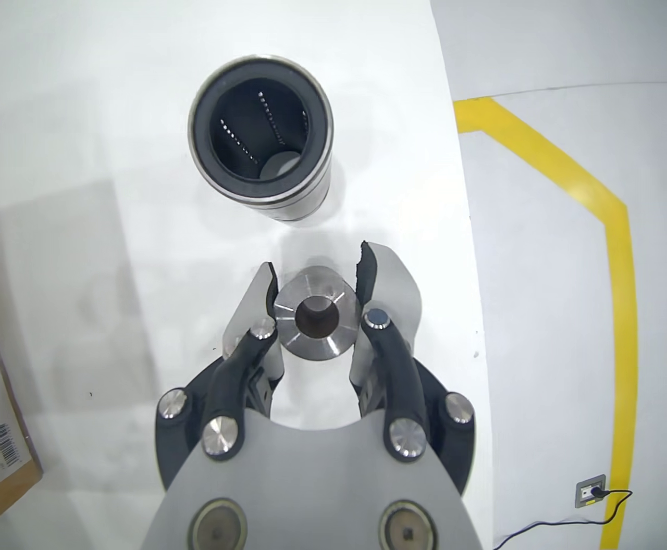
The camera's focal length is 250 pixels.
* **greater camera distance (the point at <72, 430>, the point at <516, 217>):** point at <516, 217>
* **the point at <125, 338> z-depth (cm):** 16.7
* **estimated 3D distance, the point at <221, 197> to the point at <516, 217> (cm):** 85.1
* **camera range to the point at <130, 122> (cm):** 15.3
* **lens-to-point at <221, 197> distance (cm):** 15.6
